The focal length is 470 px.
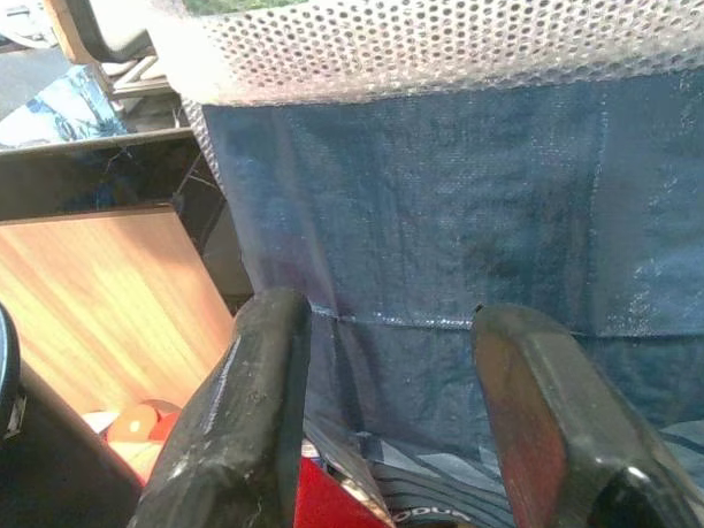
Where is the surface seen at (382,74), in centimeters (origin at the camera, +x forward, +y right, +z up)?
(28.3, 1.9, 11.8)

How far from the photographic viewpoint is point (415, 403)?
0.464 m

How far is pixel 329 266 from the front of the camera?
0.397 meters

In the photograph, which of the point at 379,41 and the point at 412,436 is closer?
the point at 379,41

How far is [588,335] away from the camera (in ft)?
1.220

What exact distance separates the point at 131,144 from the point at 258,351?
507 mm

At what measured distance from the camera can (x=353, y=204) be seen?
0.355 m

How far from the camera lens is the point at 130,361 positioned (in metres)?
0.810

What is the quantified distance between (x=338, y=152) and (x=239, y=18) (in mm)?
106

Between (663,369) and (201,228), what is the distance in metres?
0.508

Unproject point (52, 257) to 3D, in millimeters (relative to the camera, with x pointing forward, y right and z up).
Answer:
(660, -439, 10)

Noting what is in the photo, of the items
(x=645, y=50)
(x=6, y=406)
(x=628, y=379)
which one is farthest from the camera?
(x=628, y=379)

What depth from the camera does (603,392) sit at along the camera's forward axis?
65 mm

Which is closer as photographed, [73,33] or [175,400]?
[73,33]

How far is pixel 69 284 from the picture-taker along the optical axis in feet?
2.288

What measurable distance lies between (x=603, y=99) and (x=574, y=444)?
277 mm

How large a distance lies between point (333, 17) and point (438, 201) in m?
0.143

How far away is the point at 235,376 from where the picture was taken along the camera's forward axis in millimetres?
65

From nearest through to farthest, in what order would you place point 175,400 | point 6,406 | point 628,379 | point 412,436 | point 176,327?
1. point 6,406
2. point 628,379
3. point 412,436
4. point 176,327
5. point 175,400

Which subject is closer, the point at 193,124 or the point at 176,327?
the point at 193,124

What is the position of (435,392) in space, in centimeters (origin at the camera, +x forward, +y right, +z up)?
(44.8, 8.2, -12.7)

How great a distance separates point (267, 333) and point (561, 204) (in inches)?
11.74

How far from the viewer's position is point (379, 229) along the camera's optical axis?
362 millimetres
